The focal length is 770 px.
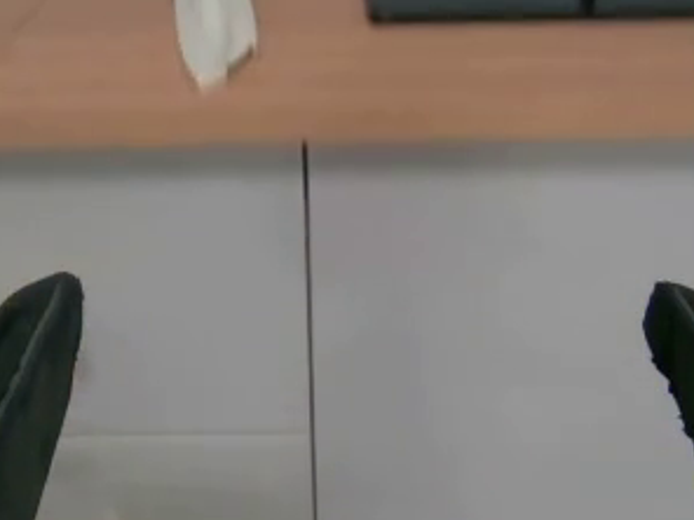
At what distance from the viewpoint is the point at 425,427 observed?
0.494 metres

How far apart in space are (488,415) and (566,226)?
0.504ft

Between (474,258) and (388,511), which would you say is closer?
(474,258)

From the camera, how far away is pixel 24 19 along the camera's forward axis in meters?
0.400

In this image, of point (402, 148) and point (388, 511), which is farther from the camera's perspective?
point (388, 511)

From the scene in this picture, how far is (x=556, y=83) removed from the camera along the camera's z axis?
0.351 m

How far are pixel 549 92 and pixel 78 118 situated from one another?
203 mm

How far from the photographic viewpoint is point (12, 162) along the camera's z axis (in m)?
0.353

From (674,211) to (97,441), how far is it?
36.9 cm

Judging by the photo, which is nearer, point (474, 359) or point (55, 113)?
point (55, 113)

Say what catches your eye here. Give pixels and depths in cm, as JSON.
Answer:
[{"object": "cabinet fronts", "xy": [552, 368], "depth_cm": 46.0}]

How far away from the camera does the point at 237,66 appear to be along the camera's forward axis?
35.3 cm

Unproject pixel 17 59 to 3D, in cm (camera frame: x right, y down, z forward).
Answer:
(-15.3, -9.3, 35.8)

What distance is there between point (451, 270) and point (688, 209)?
0.386 feet

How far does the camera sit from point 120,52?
364 mm

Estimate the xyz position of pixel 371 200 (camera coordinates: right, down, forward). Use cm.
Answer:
(1.1, -2.8, 37.6)

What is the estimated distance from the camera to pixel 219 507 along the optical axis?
0.546 metres

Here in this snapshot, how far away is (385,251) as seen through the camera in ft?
1.307
